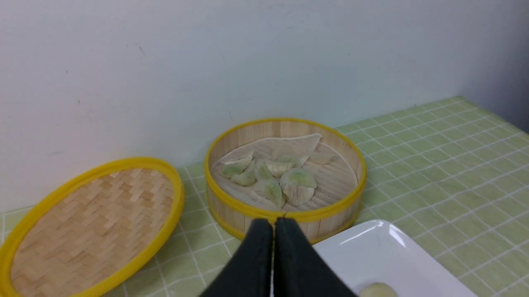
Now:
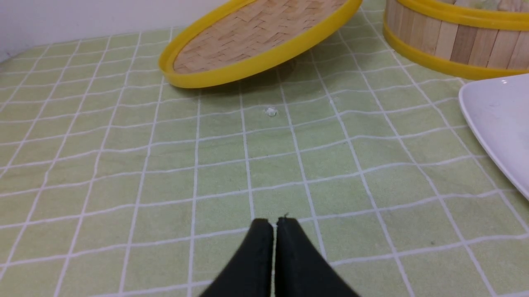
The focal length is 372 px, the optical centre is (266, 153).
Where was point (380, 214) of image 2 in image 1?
out of view
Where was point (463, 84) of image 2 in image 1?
hidden
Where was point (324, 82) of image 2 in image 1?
[161, 270]
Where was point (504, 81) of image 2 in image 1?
hidden
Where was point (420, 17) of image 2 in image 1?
[230, 209]
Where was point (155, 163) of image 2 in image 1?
out of view
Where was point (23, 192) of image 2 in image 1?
out of view
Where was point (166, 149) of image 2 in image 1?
out of view
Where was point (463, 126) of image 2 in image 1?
out of view
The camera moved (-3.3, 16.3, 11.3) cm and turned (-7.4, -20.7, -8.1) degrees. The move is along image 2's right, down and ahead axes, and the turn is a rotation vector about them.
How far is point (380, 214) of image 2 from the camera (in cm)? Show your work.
In image 1: out of view, so can't triangulate
Depth by eye ≈ 28.3 cm
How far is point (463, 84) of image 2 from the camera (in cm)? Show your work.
In image 1: hidden, so can't triangulate
Depth by eye ≈ 39.5 cm
